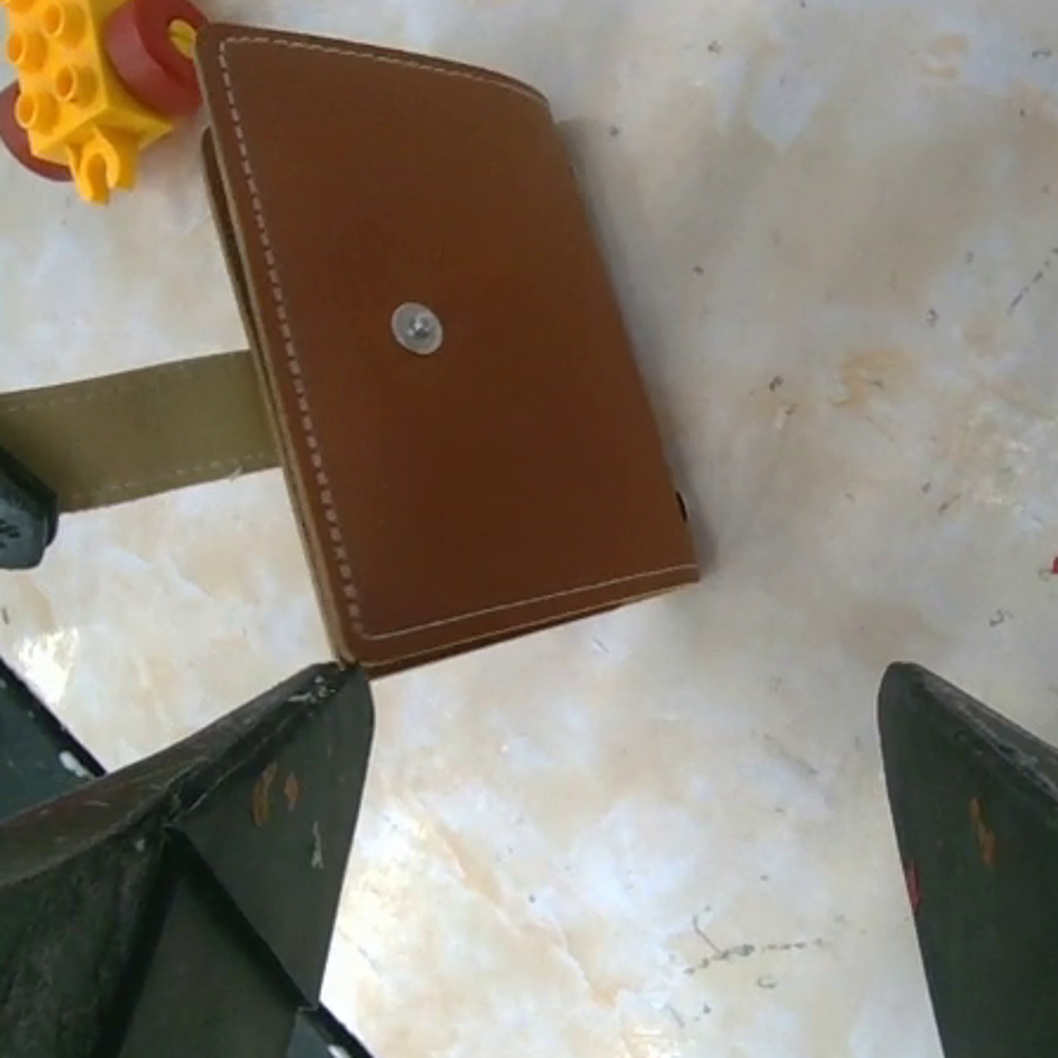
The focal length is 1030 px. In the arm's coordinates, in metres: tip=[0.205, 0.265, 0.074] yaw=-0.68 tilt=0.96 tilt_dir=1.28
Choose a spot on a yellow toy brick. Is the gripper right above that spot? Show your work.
Yellow toy brick: pixel (102, 29)
Going straight down, the gripper lands at: (766, 644)
Error right in the image ~ -0.159 m
Error up in the image ~ 0.144 m
Image right, in the arm's axes = (cos(yaw), sin(yaw)) = (cos(-0.68), sin(-0.68)) = (0.778, -0.629)
Image up, in the arm's axes = (-sin(yaw), cos(yaw)) = (0.629, 0.778)
Move = error right * image right + error up * image up = -0.159 * (0.778, -0.629) + 0.144 * (0.629, 0.778) = (-0.033, 0.212) m
New position = tip + move = (0.205, 0.265) + (-0.033, 0.212) = (0.172, 0.477) m
Distance to move = sqrt((-0.033)**2 + 0.212**2) = 0.215 m
Lined up (within 0.02 m)? 0.215 >= 0.02, so no
